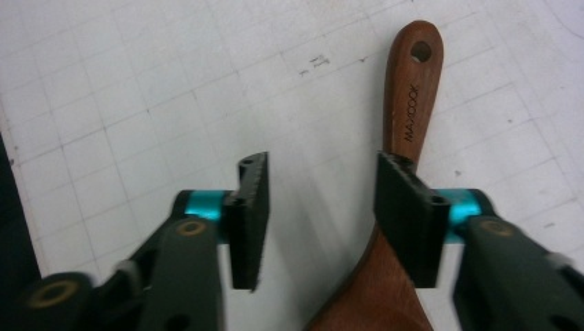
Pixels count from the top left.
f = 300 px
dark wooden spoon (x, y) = (412,88)
